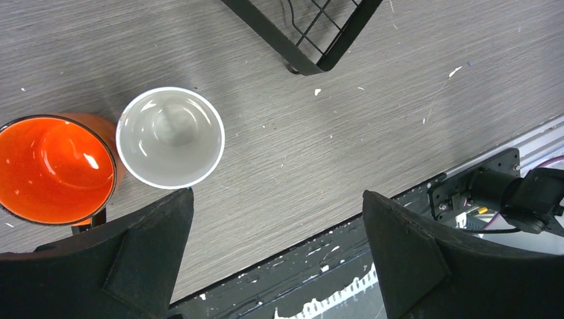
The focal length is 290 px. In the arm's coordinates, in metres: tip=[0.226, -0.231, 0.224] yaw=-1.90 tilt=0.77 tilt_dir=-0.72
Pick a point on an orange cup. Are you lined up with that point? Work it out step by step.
Orange cup: pixel (61, 166)
Spot straight below the gripper: (218, 148)
Error right in the image ≈ -0.160 m
Error up in the image ≈ -0.011 m
Image right, in the arm's axes = (cos(yaw), sin(yaw)) = (cos(-1.90), sin(-1.90)) = (-0.323, -0.946)
Image up, in the arm's axes = (-sin(yaw), cos(yaw)) = (0.946, -0.323)
Move = error right × image right + error up × image up = -0.160 × (-0.323, -0.946) + (-0.011) × (0.946, -0.323) = (0.041, 0.155) m
Goal = tip + move = (0.226, -0.231) + (0.041, 0.155) = (0.267, -0.076) m
Distance to move = √(0.041² + 0.155²) = 0.160 m
Lined up (within 0.02 m)? 0.160 ≥ 0.02, so no
